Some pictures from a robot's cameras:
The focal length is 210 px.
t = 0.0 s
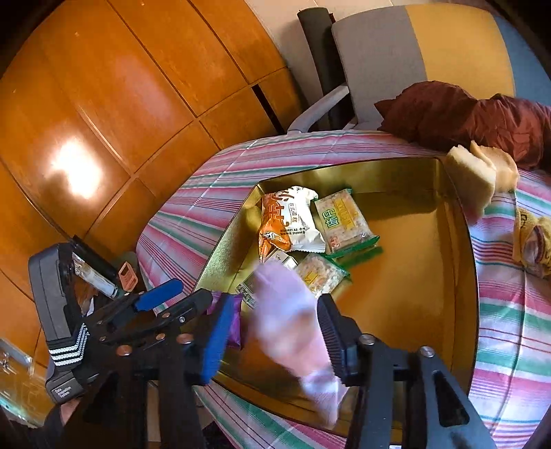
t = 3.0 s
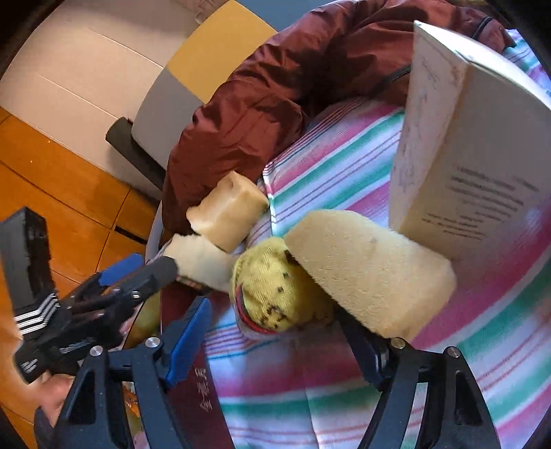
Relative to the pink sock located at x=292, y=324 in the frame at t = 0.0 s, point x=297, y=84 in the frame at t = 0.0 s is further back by 0.990m.
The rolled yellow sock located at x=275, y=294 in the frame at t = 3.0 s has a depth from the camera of 0.096m.
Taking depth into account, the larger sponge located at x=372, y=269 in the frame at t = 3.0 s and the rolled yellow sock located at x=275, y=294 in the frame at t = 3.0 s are 0.046m apart.
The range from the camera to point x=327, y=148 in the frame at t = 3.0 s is 0.194m.
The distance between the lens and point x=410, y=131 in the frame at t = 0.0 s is 0.273m.
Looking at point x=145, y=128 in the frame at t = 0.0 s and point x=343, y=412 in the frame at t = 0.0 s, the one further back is point x=145, y=128 in the frame at t = 0.0 s.
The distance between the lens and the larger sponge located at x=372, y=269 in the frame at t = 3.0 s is 0.068m.
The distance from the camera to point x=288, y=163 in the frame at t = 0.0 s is 0.438m.
